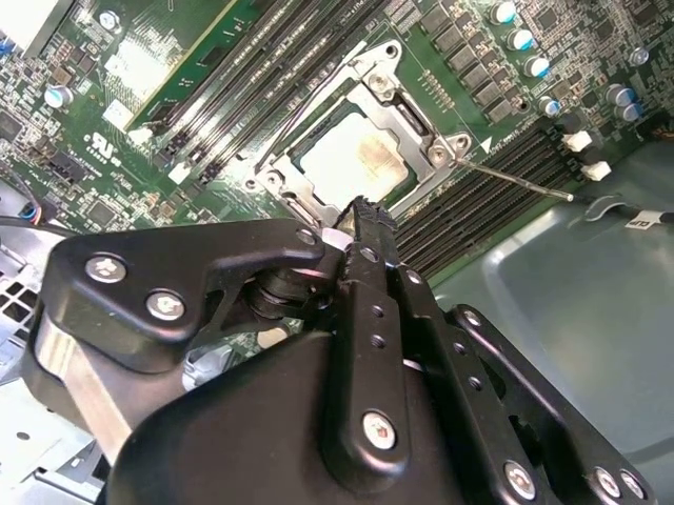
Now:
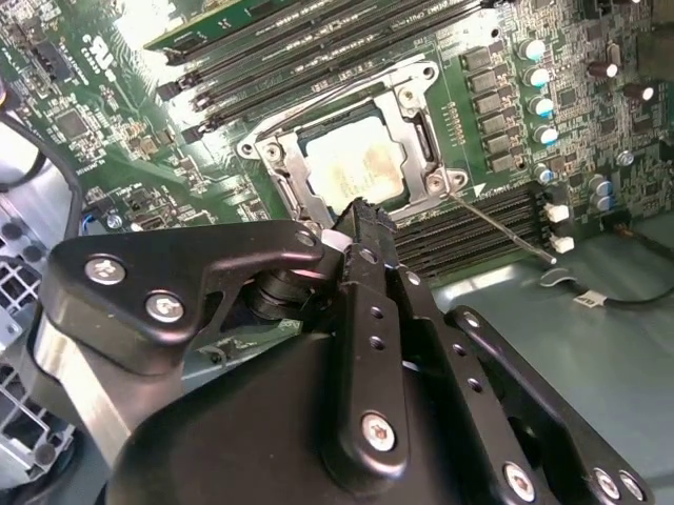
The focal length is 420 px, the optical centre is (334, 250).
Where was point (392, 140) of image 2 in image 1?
[378, 128]
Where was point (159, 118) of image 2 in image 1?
[167, 183]
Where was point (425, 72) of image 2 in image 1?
[388, 51]
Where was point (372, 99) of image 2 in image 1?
[345, 97]
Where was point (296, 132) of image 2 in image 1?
[287, 153]
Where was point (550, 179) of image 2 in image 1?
[559, 109]
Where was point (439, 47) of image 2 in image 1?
[393, 23]
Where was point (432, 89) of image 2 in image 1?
[401, 66]
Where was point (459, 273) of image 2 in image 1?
[498, 234]
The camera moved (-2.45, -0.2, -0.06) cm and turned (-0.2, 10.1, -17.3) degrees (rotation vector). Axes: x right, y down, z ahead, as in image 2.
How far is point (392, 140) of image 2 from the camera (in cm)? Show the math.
Same point in image 1: (378, 128)
Lens distortion: small
With the camera's turn undone = (378, 128) rotated by (0.2, -10.1, 17.3) degrees = (339, 135)
Shift in x = 339 - 392 = -53 px
Pixels from centre = 339 - 334 = 5 px
Depth = (focal length * move right - pixels from centre * move ahead) / shift = (420 * (-2.45) - 5 * (-0.06)) / (-53) = (-1029 - (-0.3)) / (-53) = -1028.7 / (-53) = 19.4 cm
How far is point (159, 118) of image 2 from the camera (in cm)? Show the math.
Same point in image 1: (167, 183)
Lens distortion: small
With the camera's turn undone = (167, 183) rotated by (0.2, -10.1, 17.3) degrees = (106, 113)
Shift in x = 106 - 159 = -53 px
Pixels from centre = 106 - 334 = -228 px
Depth = (focal length * move right - pixels from centre * move ahead) / shift = (420 * (-2.45) - (-228) * (-0.06)) / (-53) = (-1029 - 13.68) / (-53) = -1042.68 / (-53) = 19.7 cm
